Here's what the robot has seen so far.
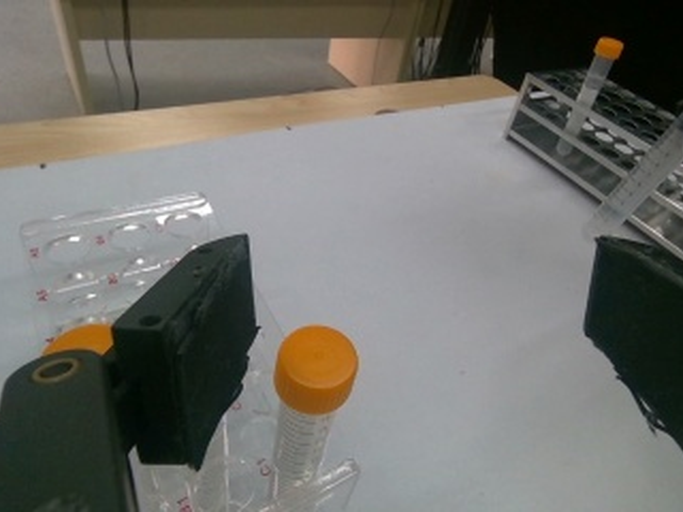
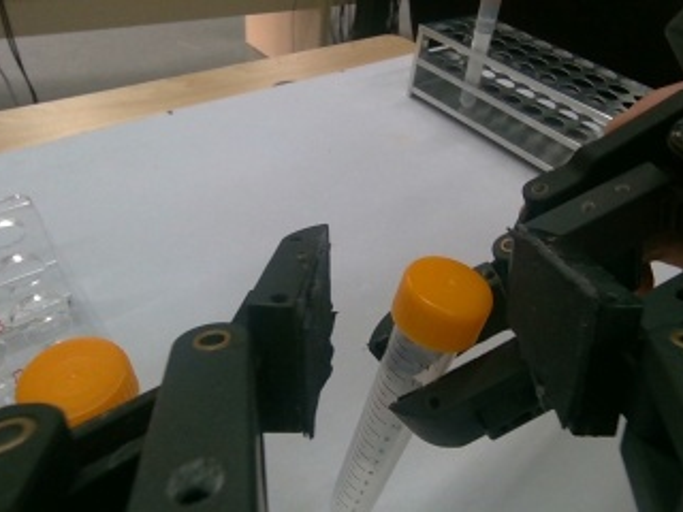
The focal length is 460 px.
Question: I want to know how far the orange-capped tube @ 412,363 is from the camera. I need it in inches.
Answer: 4.3

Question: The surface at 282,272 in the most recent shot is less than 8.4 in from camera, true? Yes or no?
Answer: Yes.

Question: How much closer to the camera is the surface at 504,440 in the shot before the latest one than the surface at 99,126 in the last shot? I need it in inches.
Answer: 7.2

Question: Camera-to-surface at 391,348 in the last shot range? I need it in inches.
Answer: 4.4

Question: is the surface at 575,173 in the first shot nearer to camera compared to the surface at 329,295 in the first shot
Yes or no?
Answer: No.

